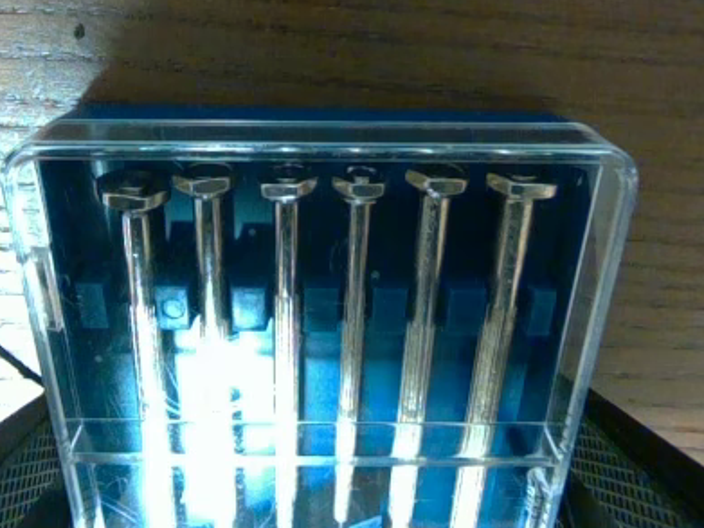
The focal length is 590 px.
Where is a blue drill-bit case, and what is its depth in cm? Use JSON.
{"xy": [105, 139], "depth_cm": 6.7}
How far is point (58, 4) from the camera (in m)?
0.073
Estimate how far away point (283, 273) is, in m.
0.067
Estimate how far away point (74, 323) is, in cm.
7.0
